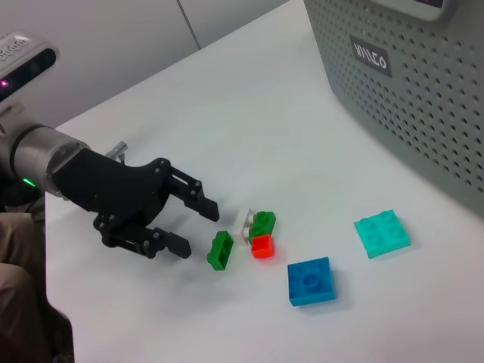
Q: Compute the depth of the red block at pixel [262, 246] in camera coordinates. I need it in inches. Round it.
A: 15 in
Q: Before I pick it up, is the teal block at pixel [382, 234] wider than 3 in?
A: No
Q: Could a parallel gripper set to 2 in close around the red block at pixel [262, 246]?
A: Yes
